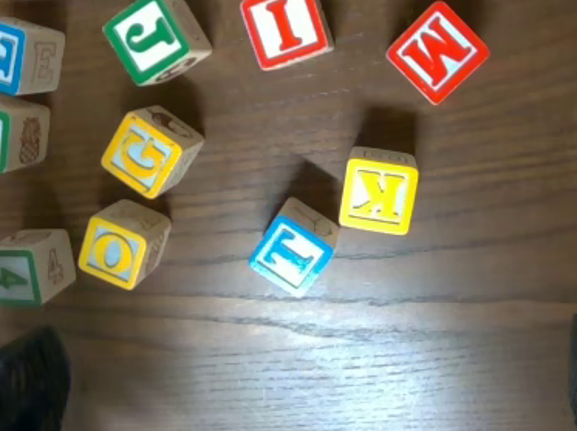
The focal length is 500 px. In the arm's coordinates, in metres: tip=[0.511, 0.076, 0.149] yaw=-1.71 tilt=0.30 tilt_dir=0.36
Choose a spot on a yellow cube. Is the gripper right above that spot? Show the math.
Yellow cube: at (382, 173)
Spot straight below the gripper: (350, 203)
Offset right in the image ≈ 0.013 m
Offset up in the image ≈ 0.014 m
Image right, in the arm's axes = (cos(yaw), sin(yaw)) = (cos(-1.71), sin(-1.71)) = (-0.139, -0.990)
Image up, in the arm's axes = (-sin(yaw), cos(yaw)) = (0.990, -0.139)
Move = offset right × image right + offset up × image up = 0.013 × (-0.139, -0.990) + 0.014 × (0.990, -0.139) = (0.012, -0.015) m
Target = tip + move = (0.511, 0.076) + (0.012, -0.015) = (0.523, 0.061) m
Length of the move = √(0.012² + (-0.015)²) = 0.019 m
Lined up (within 0.02 m)? 0.019 < 0.02, so yes
